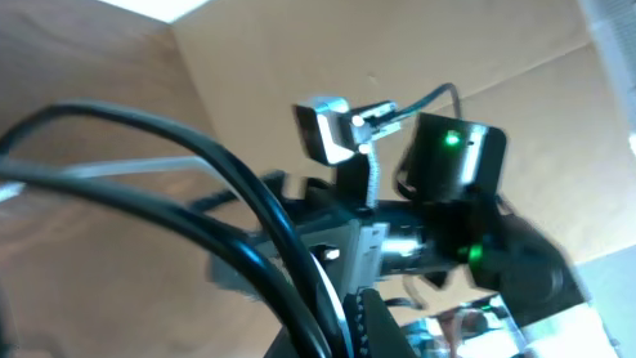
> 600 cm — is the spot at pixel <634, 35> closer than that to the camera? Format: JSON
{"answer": true}
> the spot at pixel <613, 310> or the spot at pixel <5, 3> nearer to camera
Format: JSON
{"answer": "spot at pixel <5, 3>"}
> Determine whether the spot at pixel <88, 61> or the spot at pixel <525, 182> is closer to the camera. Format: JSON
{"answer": "spot at pixel <88, 61>"}
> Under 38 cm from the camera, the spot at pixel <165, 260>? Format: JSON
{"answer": false}
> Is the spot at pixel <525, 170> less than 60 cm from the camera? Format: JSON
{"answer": false}
